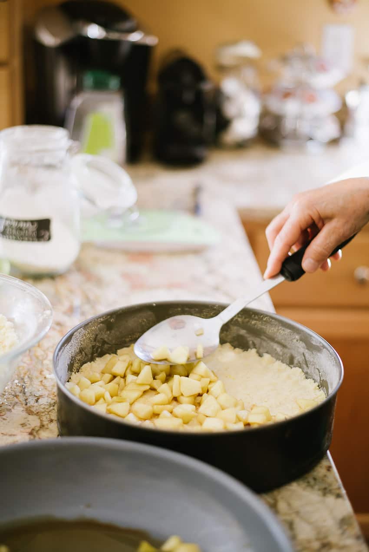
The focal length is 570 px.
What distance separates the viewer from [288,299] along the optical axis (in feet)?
5.61

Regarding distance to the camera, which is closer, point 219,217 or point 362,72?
point 219,217

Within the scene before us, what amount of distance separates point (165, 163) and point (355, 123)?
939 millimetres

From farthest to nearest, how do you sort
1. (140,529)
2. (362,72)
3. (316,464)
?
(362,72) → (316,464) → (140,529)

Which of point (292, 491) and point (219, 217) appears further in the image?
point (219, 217)

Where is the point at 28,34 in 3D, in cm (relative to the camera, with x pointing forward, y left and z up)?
(220, 60, 93)

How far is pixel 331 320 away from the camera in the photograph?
1677 millimetres

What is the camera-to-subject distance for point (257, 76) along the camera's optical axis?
8.19 feet

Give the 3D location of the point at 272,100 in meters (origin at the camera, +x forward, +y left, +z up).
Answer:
(2.39, -0.37, 0.74)

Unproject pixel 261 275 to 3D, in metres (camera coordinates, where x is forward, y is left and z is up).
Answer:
(1.30, -0.17, 0.00)

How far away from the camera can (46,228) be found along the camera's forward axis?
1.14 meters

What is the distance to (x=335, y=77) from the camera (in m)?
2.35

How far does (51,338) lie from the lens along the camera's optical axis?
38.9 inches

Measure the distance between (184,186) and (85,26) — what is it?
0.60 meters

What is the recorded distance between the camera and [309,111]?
2.37 m

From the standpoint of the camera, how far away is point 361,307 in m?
1.74

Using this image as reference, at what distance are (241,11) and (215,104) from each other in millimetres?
450

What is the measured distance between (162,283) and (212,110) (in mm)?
1295

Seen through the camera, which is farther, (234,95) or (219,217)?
(234,95)

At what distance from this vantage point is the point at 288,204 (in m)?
0.97

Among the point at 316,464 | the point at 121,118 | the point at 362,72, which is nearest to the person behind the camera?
the point at 316,464

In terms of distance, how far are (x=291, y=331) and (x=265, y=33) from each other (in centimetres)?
197

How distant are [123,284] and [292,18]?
1738 millimetres
